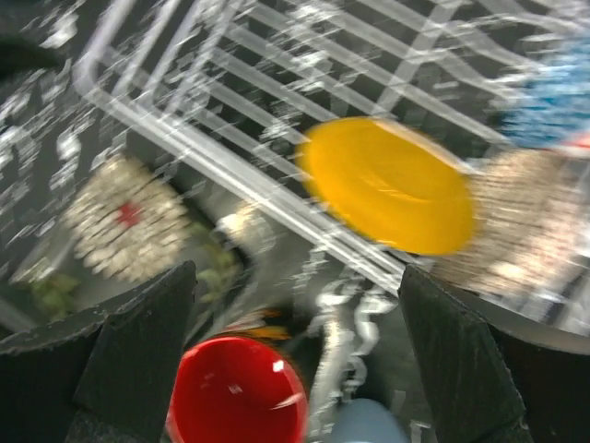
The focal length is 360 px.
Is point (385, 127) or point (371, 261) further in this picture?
point (371, 261)

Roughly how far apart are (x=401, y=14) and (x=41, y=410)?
1.352 ft

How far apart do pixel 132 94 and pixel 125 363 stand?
0.391m

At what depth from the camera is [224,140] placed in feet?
1.259

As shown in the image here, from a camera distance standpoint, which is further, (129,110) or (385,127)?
(129,110)

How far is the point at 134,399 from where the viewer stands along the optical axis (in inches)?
3.71

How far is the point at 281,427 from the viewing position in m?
0.297

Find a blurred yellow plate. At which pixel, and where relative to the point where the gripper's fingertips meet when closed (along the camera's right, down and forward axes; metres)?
(387, 184), offset (0.066, -0.049, 0.111)

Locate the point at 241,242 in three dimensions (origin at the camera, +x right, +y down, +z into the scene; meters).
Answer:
(-0.060, 0.017, 0.376)

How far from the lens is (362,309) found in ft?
1.159

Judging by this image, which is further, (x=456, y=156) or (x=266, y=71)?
(x=266, y=71)

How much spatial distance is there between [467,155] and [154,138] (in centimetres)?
32.7

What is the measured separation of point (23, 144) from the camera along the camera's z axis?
42.5 centimetres

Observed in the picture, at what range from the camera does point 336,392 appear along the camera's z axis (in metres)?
0.354

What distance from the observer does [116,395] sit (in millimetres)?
86

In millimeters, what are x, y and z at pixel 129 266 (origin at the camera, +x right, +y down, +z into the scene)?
(-186, 45, 395)

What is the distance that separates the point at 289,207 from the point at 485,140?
199mm

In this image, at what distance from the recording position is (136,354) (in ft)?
0.314
